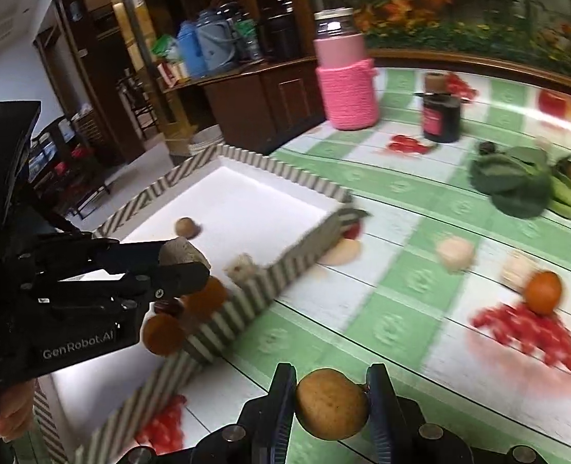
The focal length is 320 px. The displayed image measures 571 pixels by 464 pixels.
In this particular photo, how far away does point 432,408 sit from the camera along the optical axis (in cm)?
14.6

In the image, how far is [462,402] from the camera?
14.2cm

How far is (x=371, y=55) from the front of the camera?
1097mm

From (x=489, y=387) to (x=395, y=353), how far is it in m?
0.07

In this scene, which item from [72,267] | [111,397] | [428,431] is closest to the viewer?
[428,431]

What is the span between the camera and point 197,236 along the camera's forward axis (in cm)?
32.1

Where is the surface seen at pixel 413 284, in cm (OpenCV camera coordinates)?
(9.4, 3.7, 21.7)

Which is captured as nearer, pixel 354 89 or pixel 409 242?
pixel 409 242

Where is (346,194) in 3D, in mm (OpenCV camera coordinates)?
(51, -33, 268)

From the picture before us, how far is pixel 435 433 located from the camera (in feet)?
0.21

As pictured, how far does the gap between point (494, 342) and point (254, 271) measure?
0.600 feet

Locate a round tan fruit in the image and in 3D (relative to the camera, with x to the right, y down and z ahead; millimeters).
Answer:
[332,403], at (15, 56, 92)

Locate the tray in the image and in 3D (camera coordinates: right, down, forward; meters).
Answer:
(238, 313), at (-0.033, 0.056, 0.215)

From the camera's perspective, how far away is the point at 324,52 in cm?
38.9

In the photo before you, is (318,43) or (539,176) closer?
(539,176)

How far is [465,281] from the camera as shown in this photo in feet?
0.67

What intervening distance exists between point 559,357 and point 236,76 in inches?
61.49

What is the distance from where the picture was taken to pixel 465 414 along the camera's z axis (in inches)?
5.35

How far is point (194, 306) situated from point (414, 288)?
0.17m
